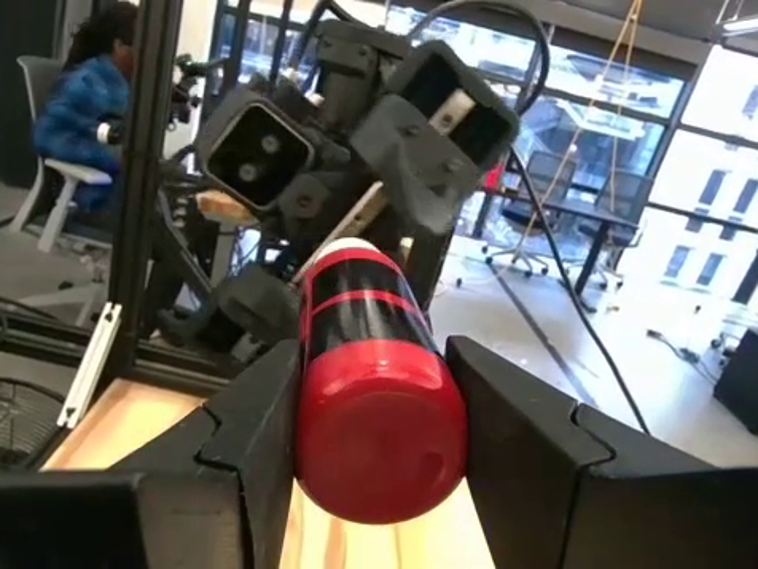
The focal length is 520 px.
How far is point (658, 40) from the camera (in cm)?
430.7
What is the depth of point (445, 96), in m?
0.233
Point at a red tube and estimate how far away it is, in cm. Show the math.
Position in the image: (381, 434)
Edge pixels: (303, 381), (453, 381)
Size in the image = 453 - 303 = 150 px
Actual size: about 2.7 cm
Distance from the camera = focal length * actual size / size in the image = 520 * 2.7 / 150 = 9.4 cm
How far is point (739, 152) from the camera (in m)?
4.401
